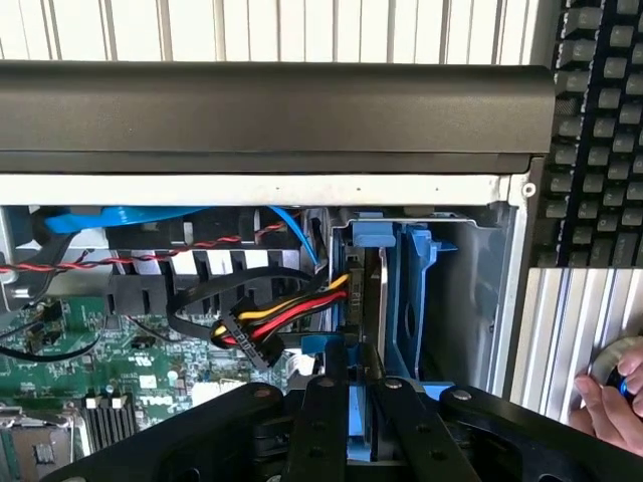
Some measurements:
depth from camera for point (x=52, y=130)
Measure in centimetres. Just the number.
13.2
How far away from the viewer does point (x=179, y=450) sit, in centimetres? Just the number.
7.9
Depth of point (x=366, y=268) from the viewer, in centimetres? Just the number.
16.8
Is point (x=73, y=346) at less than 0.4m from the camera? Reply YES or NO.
YES
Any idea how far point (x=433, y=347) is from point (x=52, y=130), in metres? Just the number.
0.217
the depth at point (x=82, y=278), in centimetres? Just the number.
31.8
